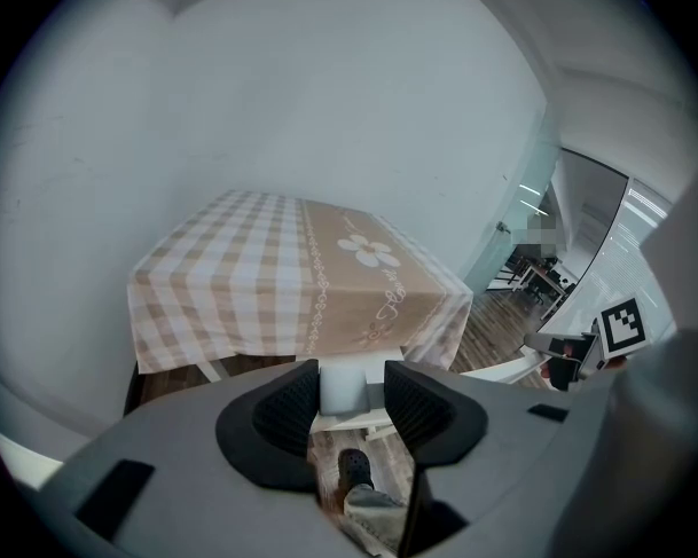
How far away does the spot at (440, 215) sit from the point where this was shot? 109.3 cm.
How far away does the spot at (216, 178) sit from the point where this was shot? 60.1 cm.
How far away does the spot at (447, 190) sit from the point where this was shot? 98.5 cm.
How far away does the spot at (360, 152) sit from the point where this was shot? 72.6 cm.
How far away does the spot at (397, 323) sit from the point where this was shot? 42.3 cm.
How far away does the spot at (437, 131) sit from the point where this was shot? 72.5 cm.
